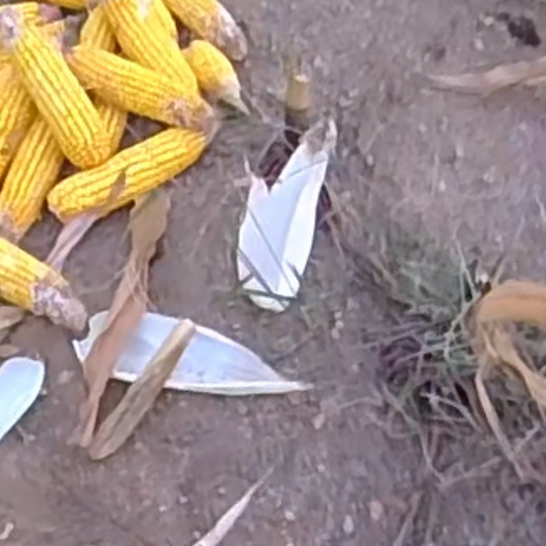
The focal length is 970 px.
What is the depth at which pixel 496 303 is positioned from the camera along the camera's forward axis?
2.484 ft

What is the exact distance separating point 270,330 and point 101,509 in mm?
232

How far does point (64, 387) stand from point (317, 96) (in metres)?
0.417

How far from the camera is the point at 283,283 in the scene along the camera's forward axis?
2.930 ft

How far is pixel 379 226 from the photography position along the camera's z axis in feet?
3.228

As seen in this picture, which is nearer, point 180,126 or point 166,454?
point 166,454

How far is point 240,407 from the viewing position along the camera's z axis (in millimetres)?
896

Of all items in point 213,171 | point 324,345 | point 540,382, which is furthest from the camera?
point 213,171

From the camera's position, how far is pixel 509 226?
3.235ft

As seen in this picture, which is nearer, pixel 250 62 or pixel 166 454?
pixel 166 454

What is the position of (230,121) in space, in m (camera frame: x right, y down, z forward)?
(-0.047, -0.167, 1.067)

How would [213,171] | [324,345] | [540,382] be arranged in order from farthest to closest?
[213,171], [324,345], [540,382]

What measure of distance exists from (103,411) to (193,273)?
0.170 meters

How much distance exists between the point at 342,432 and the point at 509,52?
21.52 inches

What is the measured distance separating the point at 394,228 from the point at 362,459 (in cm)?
24.0

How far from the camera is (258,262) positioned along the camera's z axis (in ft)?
2.940

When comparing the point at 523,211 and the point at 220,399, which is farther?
the point at 523,211

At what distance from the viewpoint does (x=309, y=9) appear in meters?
1.104

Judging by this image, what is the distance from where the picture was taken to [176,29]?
1.090 metres

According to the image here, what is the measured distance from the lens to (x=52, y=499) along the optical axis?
0.860 m

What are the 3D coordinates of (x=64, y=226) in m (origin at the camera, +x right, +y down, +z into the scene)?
(-0.213, -0.047, 0.983)

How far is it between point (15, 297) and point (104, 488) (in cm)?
20.4

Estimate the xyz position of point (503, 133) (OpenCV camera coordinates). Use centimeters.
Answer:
(24.7, -15.0, 104.9)
